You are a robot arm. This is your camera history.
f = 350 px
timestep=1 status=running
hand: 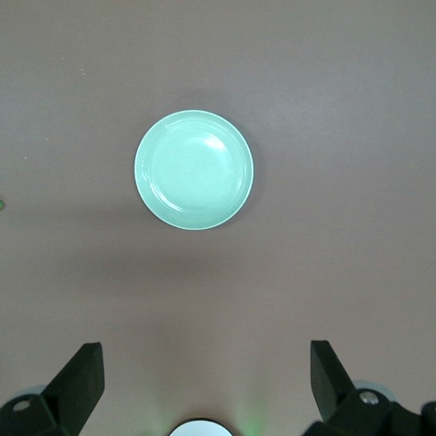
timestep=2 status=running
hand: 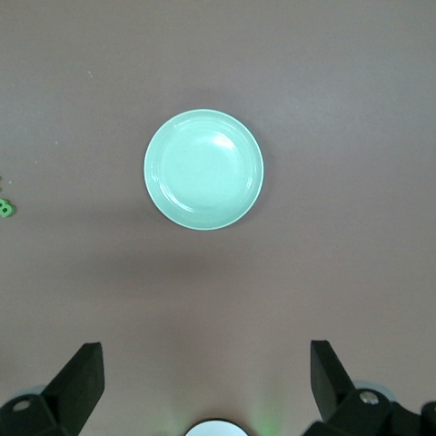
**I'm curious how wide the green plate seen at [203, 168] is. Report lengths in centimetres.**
19.8

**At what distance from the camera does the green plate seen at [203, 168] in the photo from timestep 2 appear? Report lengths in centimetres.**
60.0

